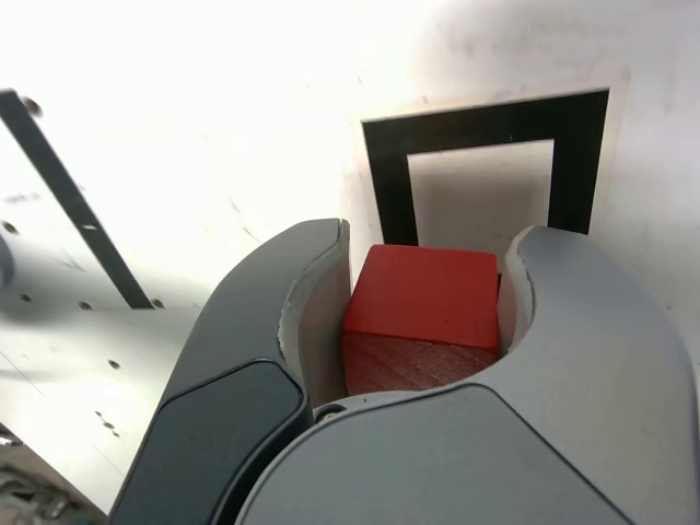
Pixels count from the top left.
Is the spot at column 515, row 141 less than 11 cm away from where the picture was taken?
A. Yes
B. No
B. No
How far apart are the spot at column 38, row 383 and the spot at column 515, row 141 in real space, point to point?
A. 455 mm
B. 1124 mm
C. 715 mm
A. 455 mm
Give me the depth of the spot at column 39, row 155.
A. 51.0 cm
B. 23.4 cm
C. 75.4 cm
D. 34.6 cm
B. 23.4 cm
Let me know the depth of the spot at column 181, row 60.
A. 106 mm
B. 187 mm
B. 187 mm
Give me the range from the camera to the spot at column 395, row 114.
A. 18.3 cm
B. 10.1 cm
A. 18.3 cm
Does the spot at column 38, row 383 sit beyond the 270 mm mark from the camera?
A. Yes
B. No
A. Yes
